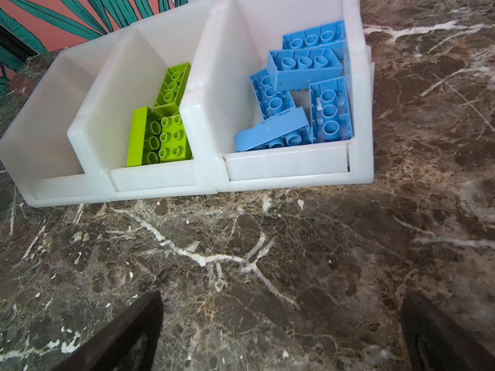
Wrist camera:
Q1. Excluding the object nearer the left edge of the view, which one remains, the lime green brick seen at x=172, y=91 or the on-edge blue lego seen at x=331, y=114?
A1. the on-edge blue lego

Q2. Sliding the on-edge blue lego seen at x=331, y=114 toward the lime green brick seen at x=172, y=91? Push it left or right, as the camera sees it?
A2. left

